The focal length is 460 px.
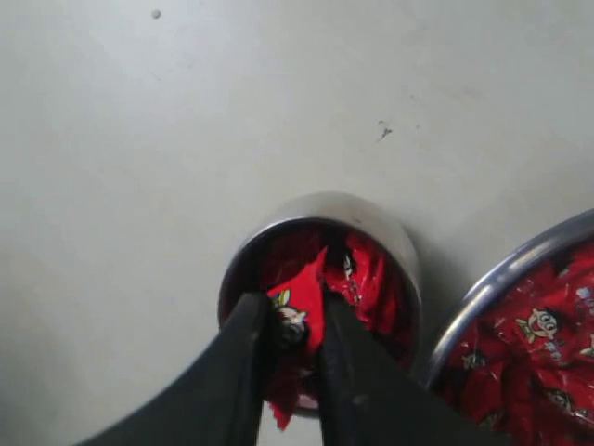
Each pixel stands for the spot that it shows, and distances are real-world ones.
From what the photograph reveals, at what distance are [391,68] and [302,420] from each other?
0.589 feet

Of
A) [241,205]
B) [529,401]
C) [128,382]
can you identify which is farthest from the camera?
[128,382]

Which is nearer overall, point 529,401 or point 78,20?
point 529,401

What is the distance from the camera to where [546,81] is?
19.9cm

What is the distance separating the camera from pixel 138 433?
0.198 feet

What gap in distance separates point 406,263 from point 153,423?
103mm

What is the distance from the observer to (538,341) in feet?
0.61

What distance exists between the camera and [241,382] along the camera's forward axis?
76mm

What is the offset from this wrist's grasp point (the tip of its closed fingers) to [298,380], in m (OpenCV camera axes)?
(0.001, 0.010, -0.010)

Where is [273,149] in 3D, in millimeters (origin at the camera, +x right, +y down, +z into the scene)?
(-11, -27, 226)

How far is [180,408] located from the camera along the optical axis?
0.07 meters

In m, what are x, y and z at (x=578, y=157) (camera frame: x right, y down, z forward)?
(0.122, -0.020, 0.199)

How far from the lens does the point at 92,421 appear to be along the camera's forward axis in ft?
0.86

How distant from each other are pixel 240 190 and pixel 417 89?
0.319 ft

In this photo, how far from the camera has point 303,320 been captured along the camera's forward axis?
10.7cm

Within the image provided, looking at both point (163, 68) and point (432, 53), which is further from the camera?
point (163, 68)

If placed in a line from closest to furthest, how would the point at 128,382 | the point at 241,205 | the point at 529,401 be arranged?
the point at 529,401
the point at 241,205
the point at 128,382

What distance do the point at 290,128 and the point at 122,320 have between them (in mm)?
140

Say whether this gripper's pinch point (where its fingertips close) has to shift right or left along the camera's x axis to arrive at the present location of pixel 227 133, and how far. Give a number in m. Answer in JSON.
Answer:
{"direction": "left", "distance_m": 0.033}

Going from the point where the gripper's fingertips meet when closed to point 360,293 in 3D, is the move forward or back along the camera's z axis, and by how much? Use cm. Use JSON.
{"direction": "forward", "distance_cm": 4.3}

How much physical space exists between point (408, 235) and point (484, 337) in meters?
0.05

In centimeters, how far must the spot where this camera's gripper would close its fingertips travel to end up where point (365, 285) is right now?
4.9

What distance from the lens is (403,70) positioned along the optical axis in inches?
8.27

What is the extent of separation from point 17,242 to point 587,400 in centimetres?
28.7

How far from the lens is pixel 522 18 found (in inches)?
7.81

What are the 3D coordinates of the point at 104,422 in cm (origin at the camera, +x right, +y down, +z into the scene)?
(-10.8, 12.4, 26.1)

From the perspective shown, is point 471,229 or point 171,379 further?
point 171,379
